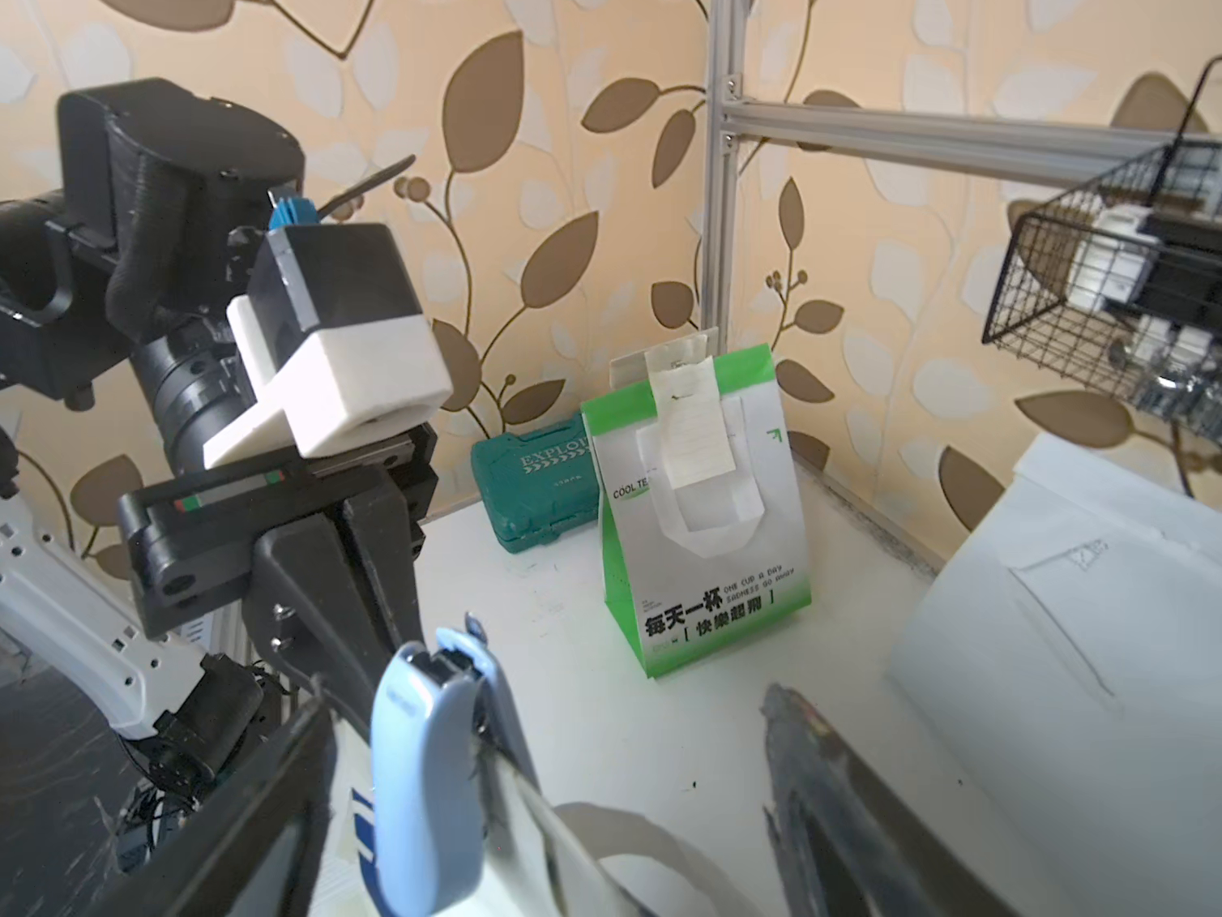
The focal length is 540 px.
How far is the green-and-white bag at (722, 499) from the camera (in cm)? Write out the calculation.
Real span ~ 20.3 cm
Edges: (600, 516), (797, 490)
Span in pixels = sqrt((797 - 600)**2 + (516 - 490)**2) = 199 px
Distance = focal length * real span / span in pixels = 540 * 20.3 / 199 = 55.1 cm
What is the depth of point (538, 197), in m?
0.71
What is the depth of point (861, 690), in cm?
52.9
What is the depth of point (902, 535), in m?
0.66
